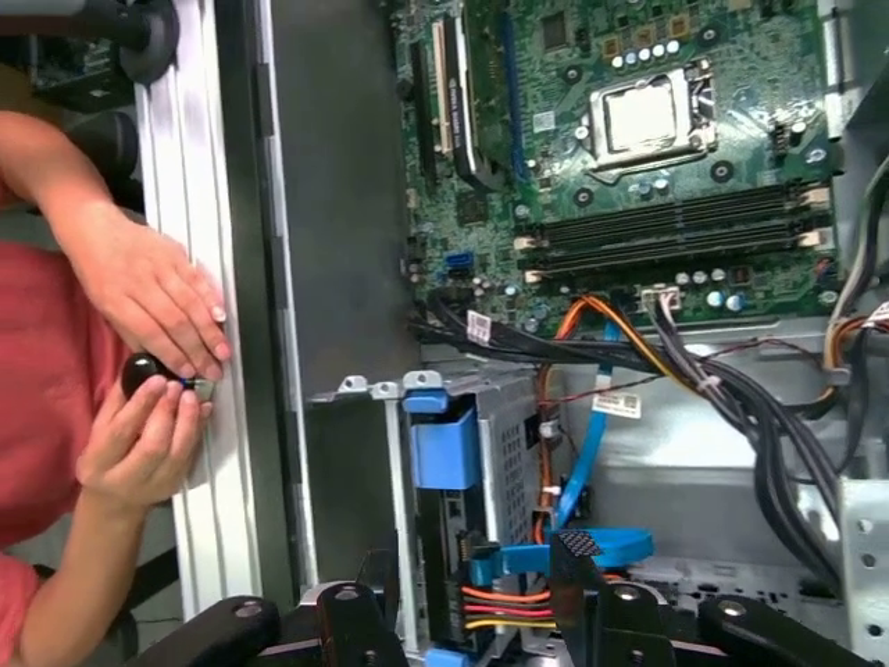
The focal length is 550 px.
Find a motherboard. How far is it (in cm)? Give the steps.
Location: (628, 152)
Edges: (406, 167), (838, 167)
Size in pixels = 838 - 406 = 432 px
Real size ≈ 25.2 cm
Distance from the camera = focal length * real size / size in pixels = 550 * 25.2 / 432 = 32.1 cm
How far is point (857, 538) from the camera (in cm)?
15.7
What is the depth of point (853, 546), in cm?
15.8
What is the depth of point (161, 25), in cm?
50.4
